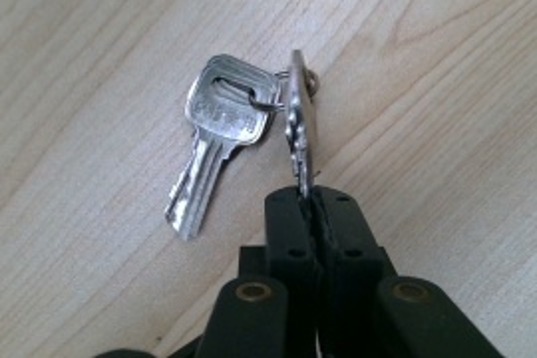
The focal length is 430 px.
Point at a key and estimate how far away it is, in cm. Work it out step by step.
Location: (231, 84)
Edge pixels: (170, 224), (249, 65)
Span in the image = √((249 - 170)² + (224 - 65)²) = 178 px
Physical span ≈ 5.4 cm
Distance from the camera = focal length · physical span / span in the image = 430 · 5.4 / 178 = 13.0 cm
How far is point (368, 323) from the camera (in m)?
0.08
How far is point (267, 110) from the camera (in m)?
0.13
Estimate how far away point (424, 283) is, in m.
0.07
